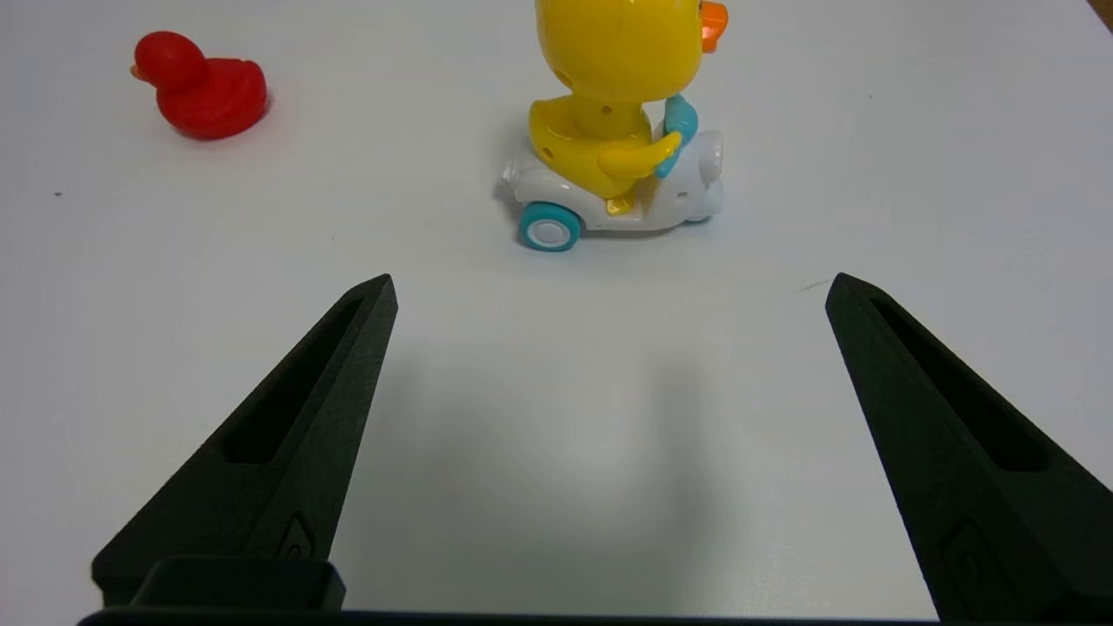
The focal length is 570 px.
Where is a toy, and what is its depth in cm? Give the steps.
Position in the image: (210, 94)
Edges: (181, 131), (208, 59)
Size in the image = √((208 − 181)² + (131 − 59)²) = 77 px
True size ≈ 3.7 cm
Distance = focal length × true size / size in the image = 570 × 3.7 / 77 = 27.4 cm
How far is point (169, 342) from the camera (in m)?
0.216
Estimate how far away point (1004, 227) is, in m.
0.246
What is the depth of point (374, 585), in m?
0.172
